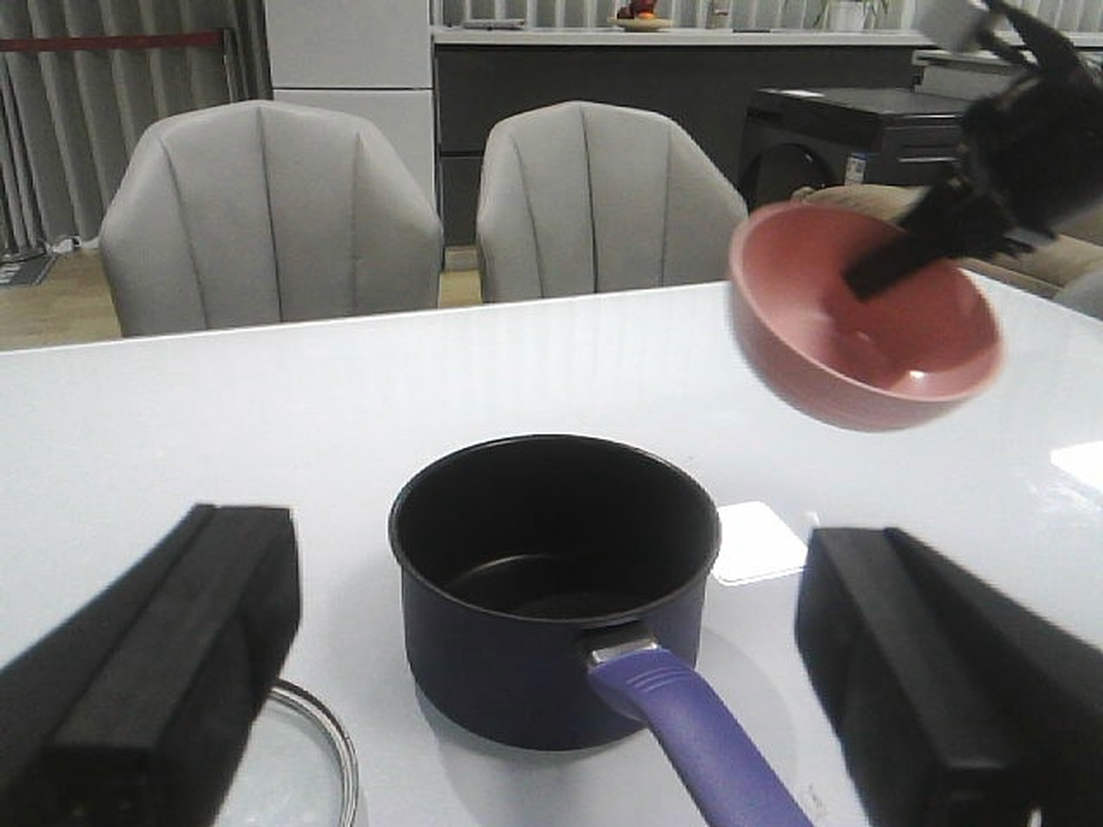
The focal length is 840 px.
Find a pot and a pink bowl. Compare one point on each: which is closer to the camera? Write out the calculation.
Pot: pixel (557, 552), depth ≈ 53.2 cm
Pink bowl: pixel (890, 360), depth ≈ 44.2 cm
Depths: 44.2 < 53.2
Closer to the camera: pink bowl
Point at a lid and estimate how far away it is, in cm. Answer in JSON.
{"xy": [297, 779], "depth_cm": 39.1}
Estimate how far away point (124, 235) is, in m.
1.162
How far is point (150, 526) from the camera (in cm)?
57.1
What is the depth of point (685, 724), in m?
0.301
